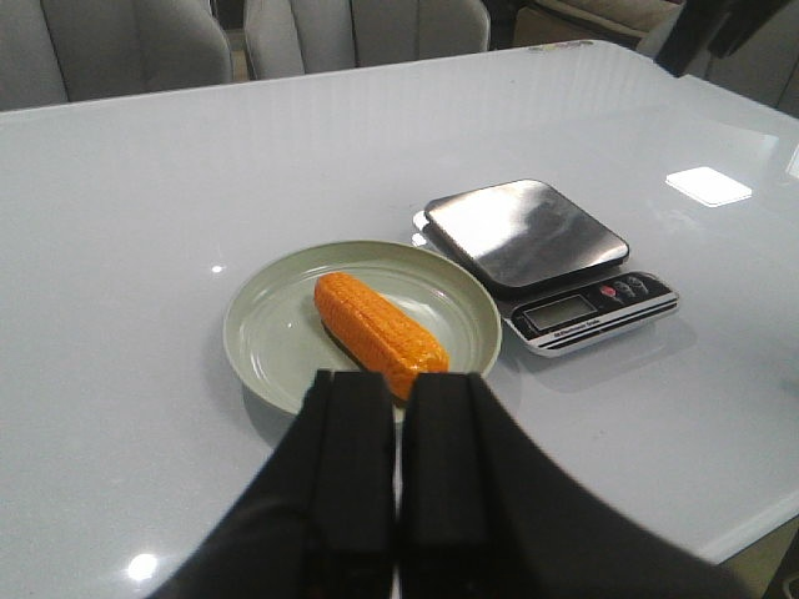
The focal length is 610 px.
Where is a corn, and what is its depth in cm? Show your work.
Pixel: (390, 343)
Opposite edges: (354, 356), (396, 308)
Span in pixels = √((396 − 354)² + (356 − 308)²) = 64 px
True span ≈ 4.4 cm
Depth = focal length × true span ÷ span in pixels = 610 × 4.4 ÷ 64 = 41.9 cm
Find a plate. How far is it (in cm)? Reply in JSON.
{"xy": [279, 343], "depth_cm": 44.0}
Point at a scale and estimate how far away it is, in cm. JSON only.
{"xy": [544, 258], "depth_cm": 49.4}
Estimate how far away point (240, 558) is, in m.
0.066
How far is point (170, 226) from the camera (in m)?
0.577
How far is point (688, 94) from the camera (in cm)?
91.5
